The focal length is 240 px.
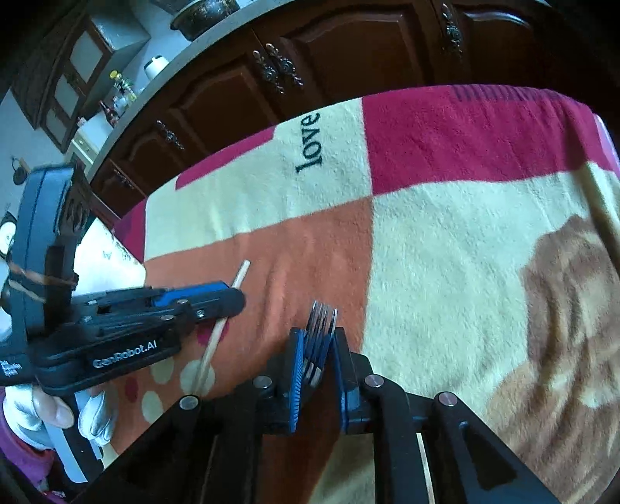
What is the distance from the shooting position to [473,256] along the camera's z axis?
11.3cm

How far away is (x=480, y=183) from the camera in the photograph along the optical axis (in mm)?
123

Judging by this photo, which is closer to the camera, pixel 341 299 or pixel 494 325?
pixel 494 325

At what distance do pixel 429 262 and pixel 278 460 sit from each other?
0.138 m

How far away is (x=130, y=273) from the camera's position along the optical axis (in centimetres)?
25.2

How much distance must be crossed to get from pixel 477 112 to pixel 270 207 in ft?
0.631

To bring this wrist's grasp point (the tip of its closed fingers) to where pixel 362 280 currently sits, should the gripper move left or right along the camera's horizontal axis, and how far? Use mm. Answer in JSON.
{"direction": "right", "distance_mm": 29}

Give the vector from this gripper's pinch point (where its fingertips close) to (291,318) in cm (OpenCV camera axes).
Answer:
(-1.4, -1.0, 1.7)

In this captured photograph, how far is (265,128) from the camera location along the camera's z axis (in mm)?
566

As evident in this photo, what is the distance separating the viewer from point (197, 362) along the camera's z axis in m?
0.159

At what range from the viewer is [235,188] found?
218mm

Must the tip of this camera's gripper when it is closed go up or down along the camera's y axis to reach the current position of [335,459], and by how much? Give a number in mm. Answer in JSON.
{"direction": "down", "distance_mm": 52}

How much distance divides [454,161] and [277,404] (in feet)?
0.571

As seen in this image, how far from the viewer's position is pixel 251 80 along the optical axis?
17.12 inches

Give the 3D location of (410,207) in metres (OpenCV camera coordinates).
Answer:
(0.064, -0.044, 0.141)

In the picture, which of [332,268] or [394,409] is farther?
[332,268]

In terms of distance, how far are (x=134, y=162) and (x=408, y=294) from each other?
1051mm

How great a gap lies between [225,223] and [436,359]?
21.4 centimetres

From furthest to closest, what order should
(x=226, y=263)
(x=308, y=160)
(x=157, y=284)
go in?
(x=157, y=284)
(x=226, y=263)
(x=308, y=160)

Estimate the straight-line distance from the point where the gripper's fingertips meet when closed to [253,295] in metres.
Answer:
0.065

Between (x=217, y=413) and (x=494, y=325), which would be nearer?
(x=217, y=413)

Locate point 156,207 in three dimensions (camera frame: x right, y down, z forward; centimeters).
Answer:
(-22.8, -10.0, 28.6)

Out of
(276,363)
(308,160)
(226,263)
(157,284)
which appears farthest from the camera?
(157,284)

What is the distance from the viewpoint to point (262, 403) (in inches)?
2.72

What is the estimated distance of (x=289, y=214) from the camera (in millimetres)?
189

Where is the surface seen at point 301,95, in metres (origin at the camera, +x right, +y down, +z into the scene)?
(-0.027, -0.446, 0.469)

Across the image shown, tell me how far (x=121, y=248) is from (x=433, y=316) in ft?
1.166
